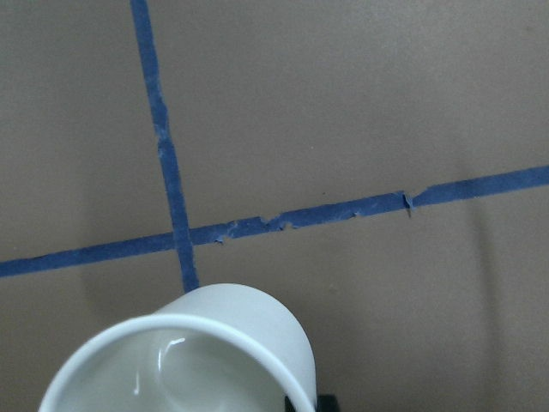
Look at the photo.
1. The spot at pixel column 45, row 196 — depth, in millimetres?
238
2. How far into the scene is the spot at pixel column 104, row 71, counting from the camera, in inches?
9.1
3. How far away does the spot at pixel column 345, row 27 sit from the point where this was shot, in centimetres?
21.4
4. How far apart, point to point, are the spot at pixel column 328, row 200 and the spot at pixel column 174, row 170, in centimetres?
8.9
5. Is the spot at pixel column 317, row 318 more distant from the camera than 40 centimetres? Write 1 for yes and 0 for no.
0
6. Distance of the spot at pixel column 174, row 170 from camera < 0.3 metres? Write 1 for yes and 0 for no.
1
